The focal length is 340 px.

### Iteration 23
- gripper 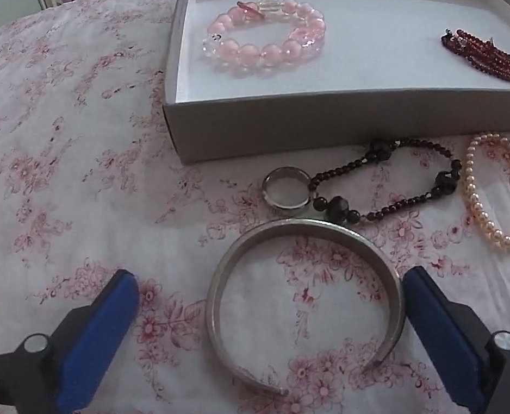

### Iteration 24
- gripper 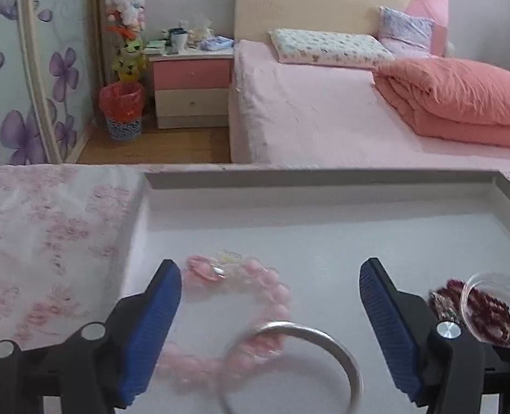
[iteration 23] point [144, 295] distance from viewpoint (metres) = 0.116
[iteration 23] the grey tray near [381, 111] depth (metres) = 0.129
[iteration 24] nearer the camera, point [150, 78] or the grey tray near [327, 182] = grey tray near [327, 182]
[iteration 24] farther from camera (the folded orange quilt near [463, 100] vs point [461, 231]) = folded orange quilt near [463, 100]
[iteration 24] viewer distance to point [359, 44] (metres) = 1.651
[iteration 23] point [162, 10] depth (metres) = 0.242
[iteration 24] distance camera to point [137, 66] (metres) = 1.729
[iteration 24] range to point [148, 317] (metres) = 0.084
